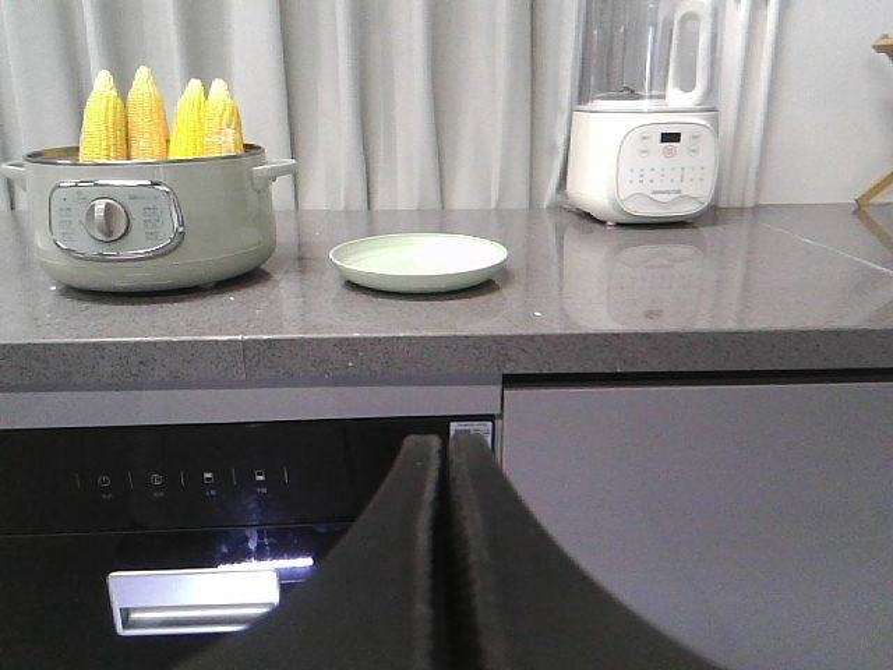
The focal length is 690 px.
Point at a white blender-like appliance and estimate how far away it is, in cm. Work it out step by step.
Location: (643, 159)
Opposite edges: (575, 109), (717, 112)
Size in pixels = sqrt((717 - 575)**2 + (112 - 109)**2) = 142 px
Real size ~ 20.4 cm
Depth = focal length * real size / size in pixels = 690 * 20.4 / 142 = 99.1 cm
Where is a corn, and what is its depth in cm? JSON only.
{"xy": [103, 129], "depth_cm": 76.9}
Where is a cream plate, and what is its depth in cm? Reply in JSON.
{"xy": [408, 261], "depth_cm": 81.4}
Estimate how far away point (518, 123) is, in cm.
117.1
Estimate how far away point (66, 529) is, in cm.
66.2
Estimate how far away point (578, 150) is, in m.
1.085
